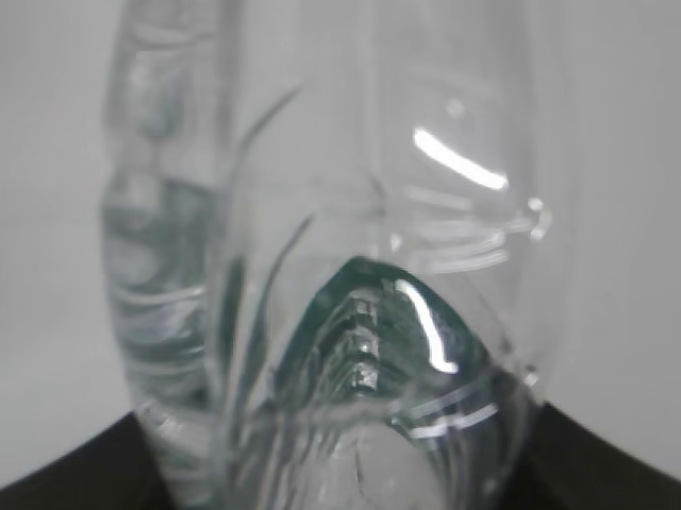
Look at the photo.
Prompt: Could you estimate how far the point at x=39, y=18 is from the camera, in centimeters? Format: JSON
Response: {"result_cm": 22.8}

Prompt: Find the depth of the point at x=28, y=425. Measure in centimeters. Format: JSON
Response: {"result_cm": 26.0}

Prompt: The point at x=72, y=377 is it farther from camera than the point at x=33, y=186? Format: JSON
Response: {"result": true}

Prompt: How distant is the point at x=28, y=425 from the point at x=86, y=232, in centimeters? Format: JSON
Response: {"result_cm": 10.0}

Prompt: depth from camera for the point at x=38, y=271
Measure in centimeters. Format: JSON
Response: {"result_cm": 25.1}

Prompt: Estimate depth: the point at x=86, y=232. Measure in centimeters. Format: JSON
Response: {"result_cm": 27.7}

